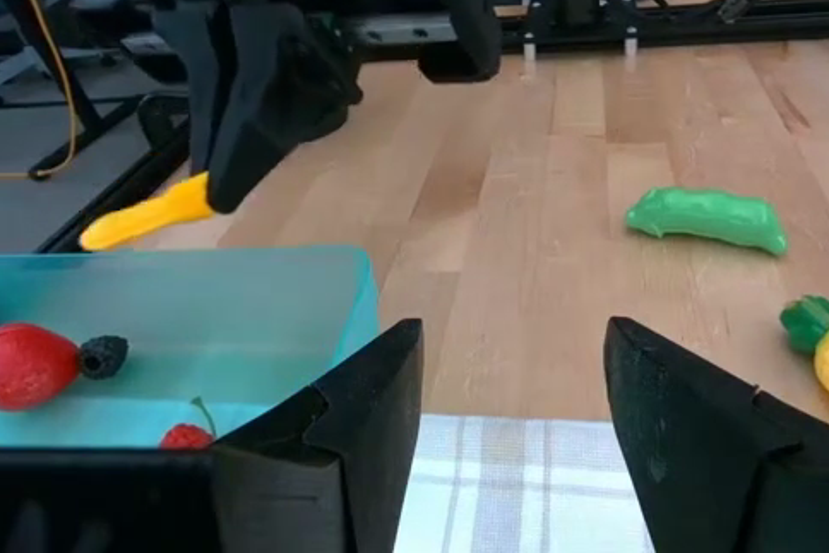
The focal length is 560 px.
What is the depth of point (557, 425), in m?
0.256
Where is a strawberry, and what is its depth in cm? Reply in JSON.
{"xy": [19, 372], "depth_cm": 28.0}
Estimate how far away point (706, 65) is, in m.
0.555
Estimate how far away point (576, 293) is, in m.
0.330
